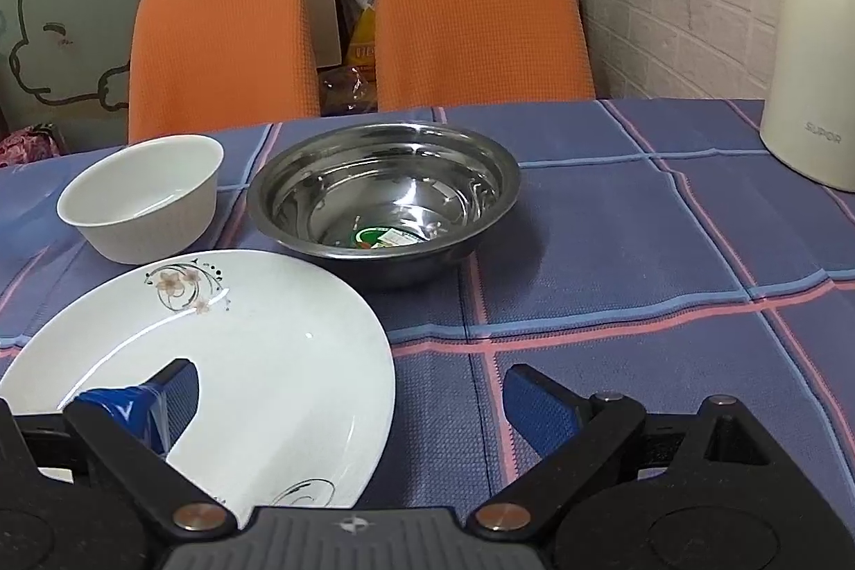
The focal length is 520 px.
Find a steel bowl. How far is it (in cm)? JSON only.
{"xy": [385, 198], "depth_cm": 30.3}
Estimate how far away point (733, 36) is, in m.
0.51
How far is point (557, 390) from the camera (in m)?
0.10
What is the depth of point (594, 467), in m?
0.07
